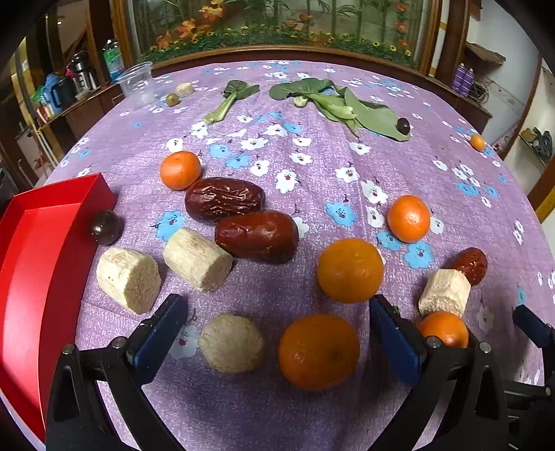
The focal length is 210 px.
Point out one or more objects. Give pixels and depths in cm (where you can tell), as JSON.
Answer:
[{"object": "red tray", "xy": [41, 249]}, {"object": "small green fruit", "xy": [172, 100], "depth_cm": 26.2}, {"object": "clear plastic cup", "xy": [136, 83]}, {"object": "dark round fruit", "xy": [105, 227], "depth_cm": 12.2}]

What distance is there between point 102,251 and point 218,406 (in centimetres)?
14.0

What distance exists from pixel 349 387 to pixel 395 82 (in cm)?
63.4

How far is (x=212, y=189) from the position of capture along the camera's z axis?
0.121 metres

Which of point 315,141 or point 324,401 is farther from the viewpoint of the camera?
point 315,141

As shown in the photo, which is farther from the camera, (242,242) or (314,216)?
(314,216)

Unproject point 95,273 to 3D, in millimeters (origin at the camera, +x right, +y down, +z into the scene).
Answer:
(-138, 31, 116)

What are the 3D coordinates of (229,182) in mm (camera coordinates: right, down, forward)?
(-29, -31, 125)

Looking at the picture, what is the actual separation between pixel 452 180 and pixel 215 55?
1202 mm

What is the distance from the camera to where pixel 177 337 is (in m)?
0.099

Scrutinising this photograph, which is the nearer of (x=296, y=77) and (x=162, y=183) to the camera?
(x=162, y=183)

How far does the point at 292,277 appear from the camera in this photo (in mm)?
120

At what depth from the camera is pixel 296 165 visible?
0.172m

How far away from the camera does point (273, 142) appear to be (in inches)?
7.43

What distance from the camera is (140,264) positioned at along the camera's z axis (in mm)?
94

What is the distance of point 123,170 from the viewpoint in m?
0.179

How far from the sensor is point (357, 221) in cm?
14.0

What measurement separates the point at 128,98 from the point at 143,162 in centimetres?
24.4
